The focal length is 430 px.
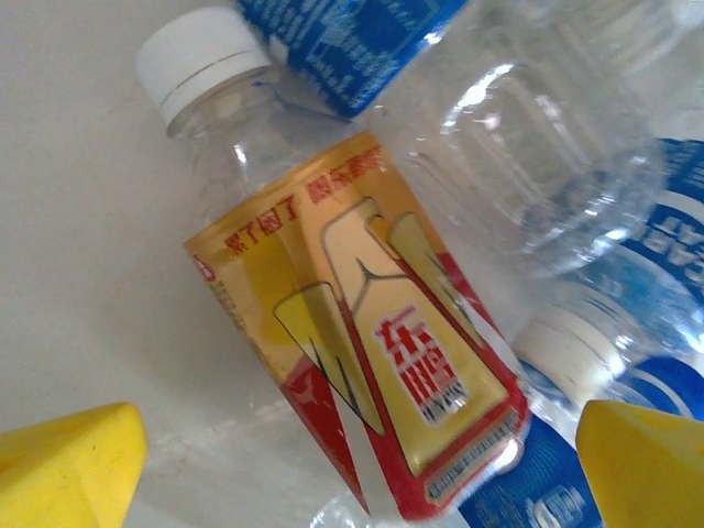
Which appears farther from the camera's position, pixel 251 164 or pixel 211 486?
pixel 211 486

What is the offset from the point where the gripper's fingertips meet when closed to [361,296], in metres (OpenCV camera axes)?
(0.000, -0.028, 0.001)

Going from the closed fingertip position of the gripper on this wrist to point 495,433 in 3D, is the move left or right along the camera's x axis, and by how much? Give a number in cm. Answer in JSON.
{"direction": "right", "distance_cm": 3.4}

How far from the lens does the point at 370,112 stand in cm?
11.1

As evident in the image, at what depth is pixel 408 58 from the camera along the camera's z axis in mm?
97

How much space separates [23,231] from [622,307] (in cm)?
18.4

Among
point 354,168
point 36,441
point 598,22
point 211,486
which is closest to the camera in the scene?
point 36,441

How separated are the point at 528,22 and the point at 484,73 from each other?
0.053 feet

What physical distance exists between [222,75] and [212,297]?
7.0 centimetres

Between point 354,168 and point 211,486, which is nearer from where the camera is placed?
point 354,168

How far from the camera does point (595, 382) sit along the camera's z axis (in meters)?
0.133

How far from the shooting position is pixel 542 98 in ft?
0.345

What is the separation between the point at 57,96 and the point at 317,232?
3.72 inches

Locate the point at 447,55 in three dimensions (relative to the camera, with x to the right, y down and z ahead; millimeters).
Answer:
(21, -47, 97)

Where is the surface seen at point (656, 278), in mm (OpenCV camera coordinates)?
(89, 5, 126)

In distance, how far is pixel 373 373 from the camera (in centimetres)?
9.8

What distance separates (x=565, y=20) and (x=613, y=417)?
0.310ft

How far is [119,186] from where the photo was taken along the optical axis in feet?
0.428

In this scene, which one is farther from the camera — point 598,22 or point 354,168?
point 598,22

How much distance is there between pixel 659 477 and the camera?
69mm

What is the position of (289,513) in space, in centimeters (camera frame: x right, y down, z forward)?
(-2.2, 8.9, 15.3)

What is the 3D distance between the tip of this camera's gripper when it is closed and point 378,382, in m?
0.010

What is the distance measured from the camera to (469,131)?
10.6 centimetres

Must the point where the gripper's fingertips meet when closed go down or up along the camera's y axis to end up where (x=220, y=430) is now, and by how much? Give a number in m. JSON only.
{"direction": "down", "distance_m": 0.021}

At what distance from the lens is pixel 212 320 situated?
0.140 meters

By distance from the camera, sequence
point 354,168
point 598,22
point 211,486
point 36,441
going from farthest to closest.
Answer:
point 211,486 > point 598,22 > point 354,168 > point 36,441

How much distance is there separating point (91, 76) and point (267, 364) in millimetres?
100
